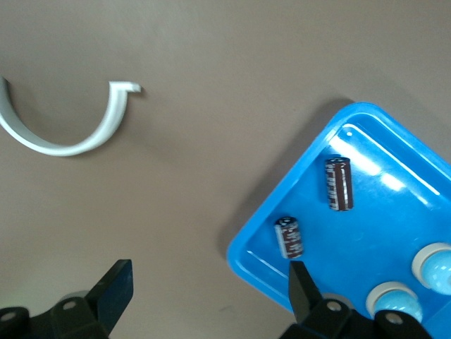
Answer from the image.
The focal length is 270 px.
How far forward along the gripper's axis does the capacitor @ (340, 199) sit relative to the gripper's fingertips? about 16.5 centimetres
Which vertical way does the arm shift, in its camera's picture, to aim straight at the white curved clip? up
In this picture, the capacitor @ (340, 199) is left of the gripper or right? right
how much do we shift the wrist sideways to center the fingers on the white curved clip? left by 11.4 centimetres
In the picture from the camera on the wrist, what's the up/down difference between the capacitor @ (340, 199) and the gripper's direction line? up by 1.6 centimetres
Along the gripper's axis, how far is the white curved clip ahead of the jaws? about 16.2 centimetres
